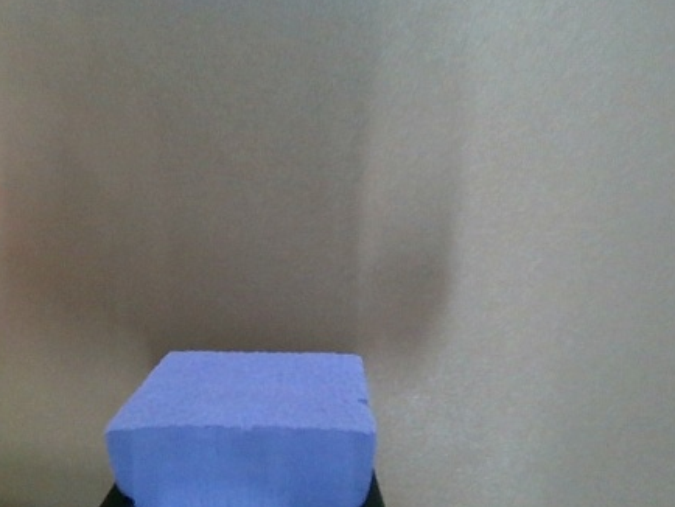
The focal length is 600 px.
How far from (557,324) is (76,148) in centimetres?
16.2

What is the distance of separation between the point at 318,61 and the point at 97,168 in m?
0.078

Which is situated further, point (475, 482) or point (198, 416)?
point (475, 482)

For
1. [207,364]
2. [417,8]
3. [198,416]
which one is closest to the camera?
[198,416]

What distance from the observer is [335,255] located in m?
0.192

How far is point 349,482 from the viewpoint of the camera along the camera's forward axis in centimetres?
12.7

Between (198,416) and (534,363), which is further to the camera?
(534,363)

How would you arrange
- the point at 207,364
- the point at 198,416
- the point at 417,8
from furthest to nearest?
1. the point at 417,8
2. the point at 207,364
3. the point at 198,416

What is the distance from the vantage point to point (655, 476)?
19.6 cm

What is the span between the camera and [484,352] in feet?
0.635

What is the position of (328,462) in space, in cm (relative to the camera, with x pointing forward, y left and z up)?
(12.6, 0.2, -4.5)

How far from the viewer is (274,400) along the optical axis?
0.138 metres

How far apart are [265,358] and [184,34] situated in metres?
0.103

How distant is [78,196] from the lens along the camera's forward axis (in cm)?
19.2

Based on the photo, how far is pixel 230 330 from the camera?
19.4cm

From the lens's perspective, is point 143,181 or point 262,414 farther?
point 143,181

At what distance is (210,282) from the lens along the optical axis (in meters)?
0.193

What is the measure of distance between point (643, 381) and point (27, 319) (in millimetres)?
201

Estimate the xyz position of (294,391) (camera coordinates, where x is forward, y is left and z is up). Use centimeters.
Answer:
(14.4, 1.1, -3.3)

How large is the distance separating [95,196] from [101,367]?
0.188 ft

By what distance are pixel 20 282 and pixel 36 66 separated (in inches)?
2.78

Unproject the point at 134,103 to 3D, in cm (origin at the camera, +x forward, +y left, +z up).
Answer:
(18.9, 6.4, 4.8)

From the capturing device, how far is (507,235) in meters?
0.190
